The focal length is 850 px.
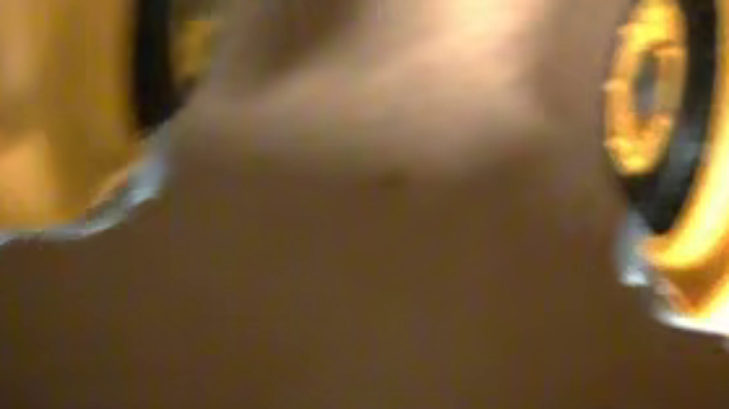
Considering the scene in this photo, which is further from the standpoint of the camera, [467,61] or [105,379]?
[105,379]

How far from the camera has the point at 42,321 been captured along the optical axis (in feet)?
0.492

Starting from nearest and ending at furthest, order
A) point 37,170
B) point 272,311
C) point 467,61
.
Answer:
point 37,170 < point 467,61 < point 272,311

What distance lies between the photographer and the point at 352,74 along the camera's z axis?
121 millimetres

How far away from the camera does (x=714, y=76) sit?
82mm

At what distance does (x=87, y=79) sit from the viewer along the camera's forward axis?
0.086m

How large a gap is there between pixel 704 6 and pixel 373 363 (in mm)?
89

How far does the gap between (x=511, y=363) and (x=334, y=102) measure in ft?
0.189

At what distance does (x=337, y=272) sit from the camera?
0.140 meters

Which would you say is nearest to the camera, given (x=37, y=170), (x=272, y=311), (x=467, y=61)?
(x=37, y=170)

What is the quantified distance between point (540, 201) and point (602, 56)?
0.085ft

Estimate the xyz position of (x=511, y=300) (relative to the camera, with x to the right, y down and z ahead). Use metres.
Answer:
(0.025, 0.016, 0.141)

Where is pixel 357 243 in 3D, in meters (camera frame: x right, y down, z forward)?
(0.000, 0.006, 0.137)

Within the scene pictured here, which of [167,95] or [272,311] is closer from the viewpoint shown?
[167,95]

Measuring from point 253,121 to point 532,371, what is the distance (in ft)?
0.216

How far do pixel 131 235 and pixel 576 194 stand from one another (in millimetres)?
69

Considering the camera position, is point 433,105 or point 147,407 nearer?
point 433,105

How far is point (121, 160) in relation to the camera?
0.094 metres

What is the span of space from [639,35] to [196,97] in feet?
0.204

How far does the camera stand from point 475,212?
0.132m

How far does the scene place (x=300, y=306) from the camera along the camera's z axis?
14.5 cm

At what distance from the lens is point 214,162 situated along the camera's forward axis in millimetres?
131

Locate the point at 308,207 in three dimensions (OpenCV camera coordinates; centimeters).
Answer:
(-0.8, 0.0, 13.4)
